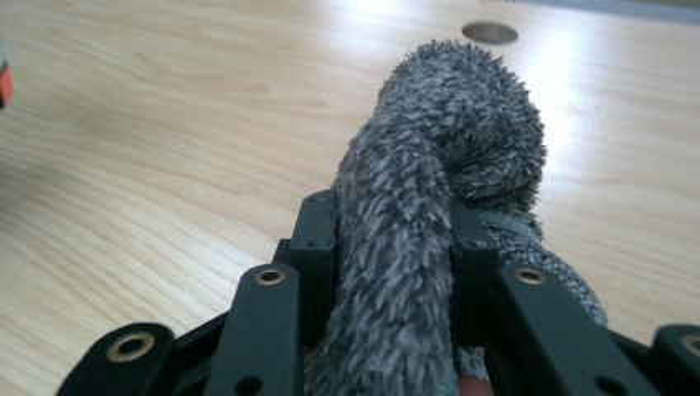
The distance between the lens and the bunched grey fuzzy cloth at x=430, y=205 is 8 cm.
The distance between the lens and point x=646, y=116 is 23 cm.
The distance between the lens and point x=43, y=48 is 32 cm.
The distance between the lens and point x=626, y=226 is 18 cm.
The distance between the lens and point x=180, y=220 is 19 cm.
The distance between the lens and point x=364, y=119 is 24 cm.
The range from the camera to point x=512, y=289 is 7 cm.
